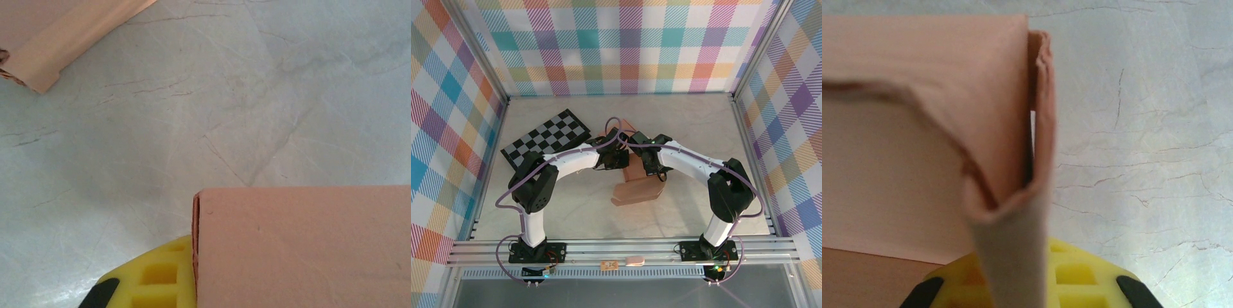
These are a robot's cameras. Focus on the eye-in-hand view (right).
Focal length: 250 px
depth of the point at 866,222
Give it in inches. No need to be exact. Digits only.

6

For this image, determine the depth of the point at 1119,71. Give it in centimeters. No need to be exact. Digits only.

19

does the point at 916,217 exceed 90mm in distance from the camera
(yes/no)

Yes

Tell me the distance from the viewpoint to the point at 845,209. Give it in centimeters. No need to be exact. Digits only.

14

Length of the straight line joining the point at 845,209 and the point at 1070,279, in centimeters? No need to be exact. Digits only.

14

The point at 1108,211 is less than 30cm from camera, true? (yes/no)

Yes

